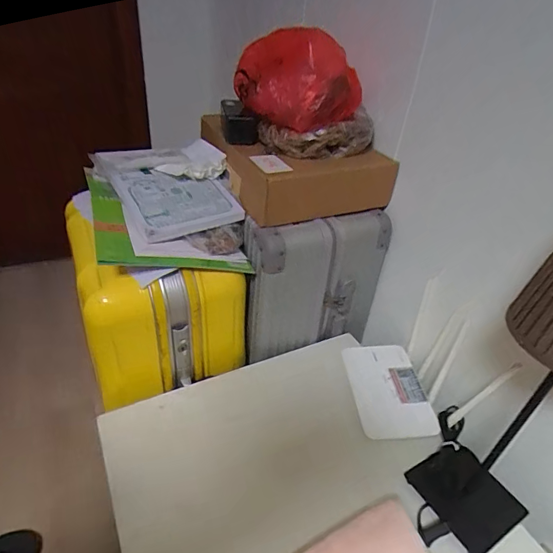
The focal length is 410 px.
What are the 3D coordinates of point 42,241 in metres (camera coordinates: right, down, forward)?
(-0.705, -0.106, 1.231)

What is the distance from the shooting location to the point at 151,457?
586 mm

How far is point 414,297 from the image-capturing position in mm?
793

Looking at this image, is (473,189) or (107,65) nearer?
(107,65)

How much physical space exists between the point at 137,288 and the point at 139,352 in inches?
4.62

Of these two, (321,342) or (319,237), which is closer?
(319,237)

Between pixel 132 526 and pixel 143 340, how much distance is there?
0.817ft

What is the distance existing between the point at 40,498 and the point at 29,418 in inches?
10.54

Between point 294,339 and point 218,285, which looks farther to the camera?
point 294,339

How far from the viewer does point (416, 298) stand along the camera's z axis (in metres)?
0.788

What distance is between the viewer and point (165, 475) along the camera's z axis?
1.875 feet

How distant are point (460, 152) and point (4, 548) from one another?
1.175 m

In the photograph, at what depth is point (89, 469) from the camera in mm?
1360

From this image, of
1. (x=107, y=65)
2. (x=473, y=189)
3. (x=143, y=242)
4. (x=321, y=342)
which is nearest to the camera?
(x=107, y=65)

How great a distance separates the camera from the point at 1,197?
112.8cm

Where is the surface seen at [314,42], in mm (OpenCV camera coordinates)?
(59, -362, 629)

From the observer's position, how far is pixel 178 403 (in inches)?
26.02

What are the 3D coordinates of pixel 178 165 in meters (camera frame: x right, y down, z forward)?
(-0.179, -0.202, 0.741)

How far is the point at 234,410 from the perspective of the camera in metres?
0.665

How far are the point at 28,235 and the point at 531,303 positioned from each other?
1.297m

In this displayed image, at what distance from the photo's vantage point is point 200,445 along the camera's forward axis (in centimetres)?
61.9

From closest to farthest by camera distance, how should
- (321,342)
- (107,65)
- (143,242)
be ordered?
(107,65) → (143,242) → (321,342)

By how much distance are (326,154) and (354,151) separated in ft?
0.180
